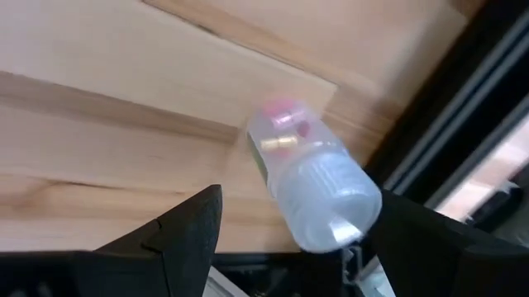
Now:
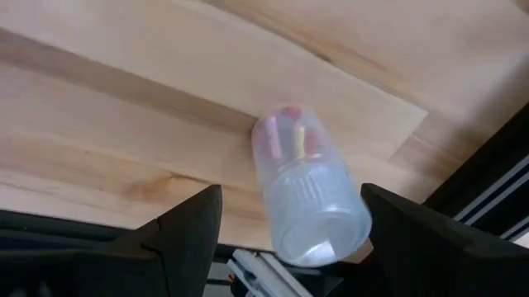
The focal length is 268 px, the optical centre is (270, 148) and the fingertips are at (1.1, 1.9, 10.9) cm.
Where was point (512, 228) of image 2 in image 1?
[438, 191]
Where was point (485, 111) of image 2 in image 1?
[395, 82]
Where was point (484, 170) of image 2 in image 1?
[402, 141]
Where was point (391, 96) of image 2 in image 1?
[293, 69]
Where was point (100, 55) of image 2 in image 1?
out of view
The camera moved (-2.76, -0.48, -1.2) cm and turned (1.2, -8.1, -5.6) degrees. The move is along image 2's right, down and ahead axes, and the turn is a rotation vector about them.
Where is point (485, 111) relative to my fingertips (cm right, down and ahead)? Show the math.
In image 1: (395, 82)
Lens distortion: small
Corrected for the turn = (395, 82) rotated by (-1.2, 8.1, 5.6) degrees = (450, 98)
Shift in x = 450 - 485 = -35 px
Pixels from centre = 450 - 270 = 180 px
Depth = (focal length * move right - pixels from centre * move ahead) / shift = (268 * (-2.76) - 180 * (-1.2)) / (-35) = (-739.68 - (-216)) / (-35) = -523.68 / (-35) = 15.0 cm
Right of the camera: about 12.2 cm
Down from the camera: about -2.1 cm
From the fingertips = (right, down, depth) - fingertips = (12.2, -2.1, 15.0) - (1.1, 1.9, 10.9) = (11.1, -4.0, 4.1) cm
If I closed now, would that point be between the fingertips? no
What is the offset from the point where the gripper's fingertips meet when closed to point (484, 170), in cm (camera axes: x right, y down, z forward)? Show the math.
In image 1: (402, 141)
Lens distortion: small, but there's too little parallax to triangulate reliably
Depth by eye: about 15.5 cm
Right of the camera = (x - centre x) * depth / focal length = (484 - 270) * 15.5 / 268 = 12.4 cm
Down from the camera = (y - centre y) * depth / focal length = (170 - 148) * 15.5 / 268 = 1.3 cm
From the fingertips = (right, down, depth) - fingertips = (12.4, 1.3, 15.5) - (1.1, 1.9, 10.9) = (11.3, -0.6, 4.6) cm
If I closed now, would that point be between the fingertips? no
